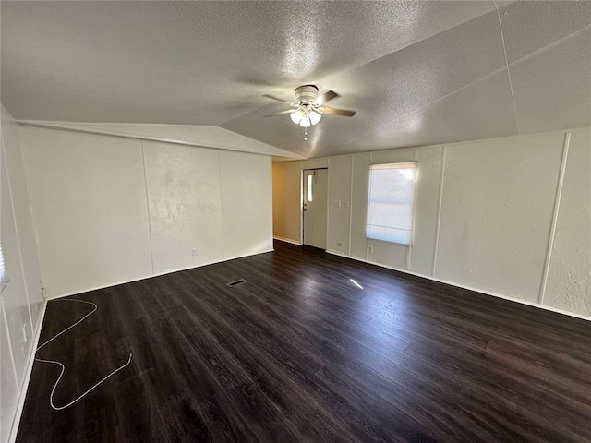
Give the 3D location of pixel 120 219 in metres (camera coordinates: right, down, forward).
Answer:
(-2.66, -0.04, 3.70)

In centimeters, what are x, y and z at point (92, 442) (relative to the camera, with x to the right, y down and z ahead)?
(-120, 131, 144)

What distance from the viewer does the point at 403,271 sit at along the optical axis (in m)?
4.42

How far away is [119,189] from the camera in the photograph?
12.0ft

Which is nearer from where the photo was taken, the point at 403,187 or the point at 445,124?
the point at 445,124

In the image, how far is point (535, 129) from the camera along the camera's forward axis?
2.92 m

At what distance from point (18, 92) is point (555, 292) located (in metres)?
5.99

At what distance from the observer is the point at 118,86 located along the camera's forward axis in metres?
2.17

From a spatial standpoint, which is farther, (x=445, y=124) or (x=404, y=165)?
(x=404, y=165)

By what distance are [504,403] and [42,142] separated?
17.6 feet

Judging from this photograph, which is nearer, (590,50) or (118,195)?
(590,50)

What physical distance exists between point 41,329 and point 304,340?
2.78 meters

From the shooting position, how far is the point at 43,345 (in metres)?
2.33

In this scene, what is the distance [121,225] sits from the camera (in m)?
3.72

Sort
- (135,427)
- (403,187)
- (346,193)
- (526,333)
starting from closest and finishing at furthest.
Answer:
1. (135,427)
2. (526,333)
3. (403,187)
4. (346,193)

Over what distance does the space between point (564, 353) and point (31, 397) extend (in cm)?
446

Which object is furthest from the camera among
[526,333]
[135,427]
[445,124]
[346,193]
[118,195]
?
[346,193]

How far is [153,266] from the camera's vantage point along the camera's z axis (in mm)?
4105

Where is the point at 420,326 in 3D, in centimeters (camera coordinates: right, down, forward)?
(138, 116, 268)

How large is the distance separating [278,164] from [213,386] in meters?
5.75

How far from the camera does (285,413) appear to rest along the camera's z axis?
164 centimetres

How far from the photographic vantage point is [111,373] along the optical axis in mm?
1986

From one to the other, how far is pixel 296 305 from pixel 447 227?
2681mm
